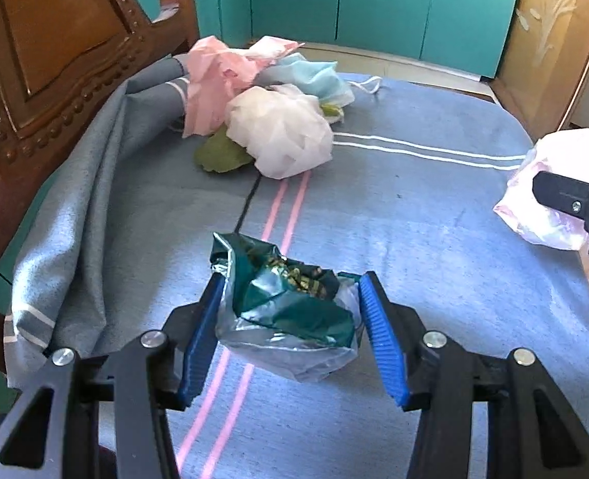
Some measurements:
(1) Please estimate how far the spot at pixel [372, 43] lies from the blue tablecloth at [434, 230]. [cm] No need to be exact. Leave out the unit.
Solution: 143
(2) Please estimate how far the spot at pixel [120, 271] lies from the spot at pixel [496, 276]. [cm] No need to be exact. Leave out the unit.
Solution: 25
(3) Please estimate how far the spot at pixel [451, 25] lies from the spot at pixel [78, 113]. [cm] No need to be exact. Leave out the unit.
Solution: 155
(4) Please estimate how far the spot at pixel [80, 175] lies from the spot at pixel [487, 73]. [cm] No need to be exact. Leave out the unit.
Solution: 174
(5) For the spot at pixel [372, 43] and the blue tablecloth at [434, 230], how much farther from the camera is the first? [cm] No need to be exact. Leave out the unit.
Solution: 106
(6) Please report the distance between the lens and the spot at pixel [120, 271]. [cm] No need to be exact. Leave out the unit.
Solution: 19
